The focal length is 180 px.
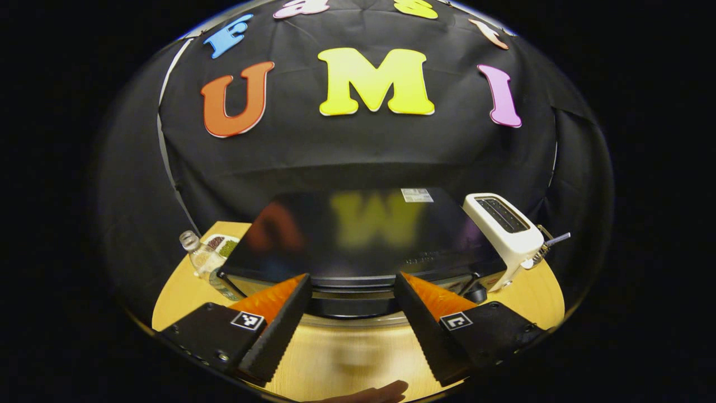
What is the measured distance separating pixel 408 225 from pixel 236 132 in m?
0.569

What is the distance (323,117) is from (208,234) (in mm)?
559

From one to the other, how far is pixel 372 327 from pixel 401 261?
0.617 ft

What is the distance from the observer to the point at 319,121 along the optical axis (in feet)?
1.434

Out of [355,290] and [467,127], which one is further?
[467,127]

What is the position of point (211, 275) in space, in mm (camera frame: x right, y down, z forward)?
(-214, 116, 180)

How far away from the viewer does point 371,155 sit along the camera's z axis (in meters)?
0.482

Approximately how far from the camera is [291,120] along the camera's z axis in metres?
0.430

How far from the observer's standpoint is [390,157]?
18.99 inches

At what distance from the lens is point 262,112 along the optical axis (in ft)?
1.334

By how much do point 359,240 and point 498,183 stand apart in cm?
60.7

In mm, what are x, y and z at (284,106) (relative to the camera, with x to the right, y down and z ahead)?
(-203, -321, 407)

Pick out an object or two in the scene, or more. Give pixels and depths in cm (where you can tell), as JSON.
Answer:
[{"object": "clear bottle", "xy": [204, 260]}, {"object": "white toaster", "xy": [503, 224], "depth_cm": 22.8}, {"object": "oven", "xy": [358, 235], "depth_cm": 18.7}]

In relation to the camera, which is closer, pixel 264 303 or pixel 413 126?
pixel 264 303

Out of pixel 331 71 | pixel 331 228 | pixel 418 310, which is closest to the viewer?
pixel 418 310

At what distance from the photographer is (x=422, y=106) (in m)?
0.405

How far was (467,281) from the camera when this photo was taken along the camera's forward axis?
0.425ft

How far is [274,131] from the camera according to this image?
0.441 m
